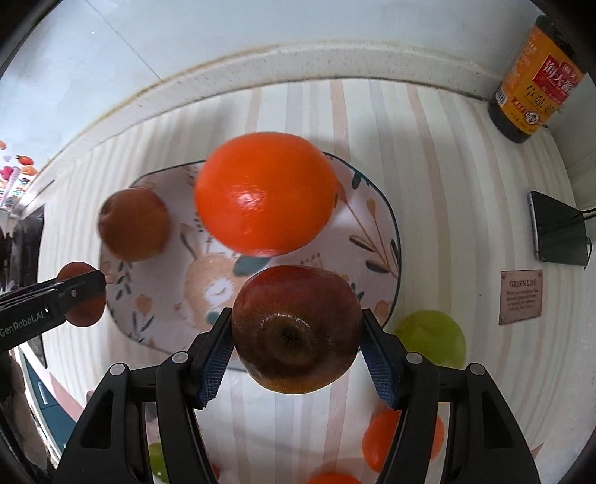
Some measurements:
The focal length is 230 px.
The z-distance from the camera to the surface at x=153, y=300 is 0.18m.
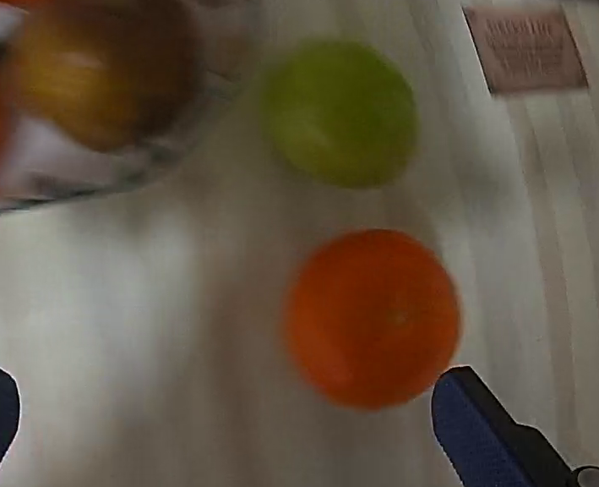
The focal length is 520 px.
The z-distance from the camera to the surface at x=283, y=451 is 0.20m.
